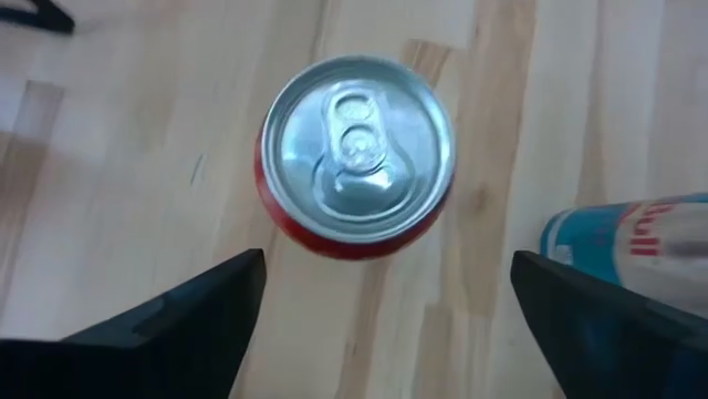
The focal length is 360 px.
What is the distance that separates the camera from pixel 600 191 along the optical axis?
23.4 centimetres

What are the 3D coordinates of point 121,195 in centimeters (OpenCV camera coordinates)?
(-14.2, -0.5, 21.4)

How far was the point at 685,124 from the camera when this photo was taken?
0.793 feet

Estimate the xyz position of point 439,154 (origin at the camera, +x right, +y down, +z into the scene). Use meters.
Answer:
(0.024, -0.014, 0.103)

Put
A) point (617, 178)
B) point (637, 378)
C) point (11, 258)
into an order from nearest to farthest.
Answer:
point (637, 378)
point (11, 258)
point (617, 178)

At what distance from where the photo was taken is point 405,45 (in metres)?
0.234

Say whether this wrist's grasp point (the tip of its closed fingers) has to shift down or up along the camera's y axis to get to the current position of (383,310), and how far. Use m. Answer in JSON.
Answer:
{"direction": "down", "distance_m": 0.047}

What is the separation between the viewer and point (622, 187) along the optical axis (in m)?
0.235

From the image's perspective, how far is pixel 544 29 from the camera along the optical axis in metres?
0.241

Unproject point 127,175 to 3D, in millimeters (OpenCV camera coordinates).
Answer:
(-139, -17, 215)

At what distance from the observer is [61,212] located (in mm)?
211

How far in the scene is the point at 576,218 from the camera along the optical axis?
202 mm

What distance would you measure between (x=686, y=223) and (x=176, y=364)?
6.97 inches

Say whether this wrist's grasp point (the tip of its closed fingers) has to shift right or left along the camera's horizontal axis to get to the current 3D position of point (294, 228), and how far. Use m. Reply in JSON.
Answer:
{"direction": "left", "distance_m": 0.028}

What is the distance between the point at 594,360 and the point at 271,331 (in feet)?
0.582

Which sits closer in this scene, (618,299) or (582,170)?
(618,299)

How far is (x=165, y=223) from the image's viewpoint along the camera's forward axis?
21.4 centimetres

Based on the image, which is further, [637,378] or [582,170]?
[582,170]

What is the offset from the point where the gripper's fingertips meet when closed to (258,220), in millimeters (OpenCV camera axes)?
(-70, -9, 109)

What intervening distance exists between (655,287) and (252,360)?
207mm

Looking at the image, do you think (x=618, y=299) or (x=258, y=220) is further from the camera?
(x=258, y=220)

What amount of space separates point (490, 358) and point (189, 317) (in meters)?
0.206

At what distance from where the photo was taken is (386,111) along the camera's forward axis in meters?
0.103

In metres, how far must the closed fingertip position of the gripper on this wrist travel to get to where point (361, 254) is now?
0.012

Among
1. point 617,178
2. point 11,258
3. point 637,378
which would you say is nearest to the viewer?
point 637,378

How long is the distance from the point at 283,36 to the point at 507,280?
211 millimetres

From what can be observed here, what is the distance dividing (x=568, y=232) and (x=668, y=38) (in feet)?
0.552
